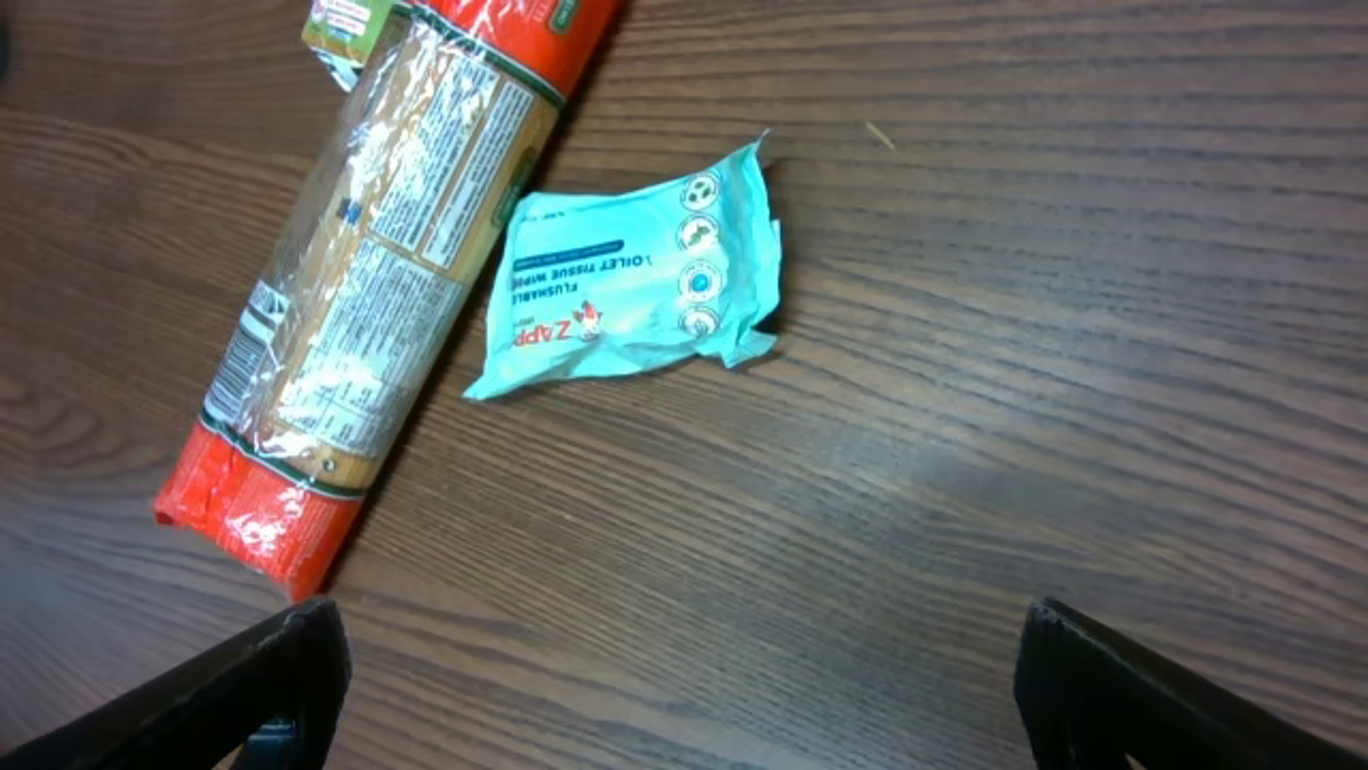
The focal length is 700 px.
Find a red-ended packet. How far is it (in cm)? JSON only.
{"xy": [415, 182], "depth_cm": 25.9}
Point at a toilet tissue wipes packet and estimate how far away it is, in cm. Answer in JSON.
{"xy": [638, 270], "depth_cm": 22.9}
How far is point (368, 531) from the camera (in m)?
0.304
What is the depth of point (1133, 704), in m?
0.071
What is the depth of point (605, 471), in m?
0.265
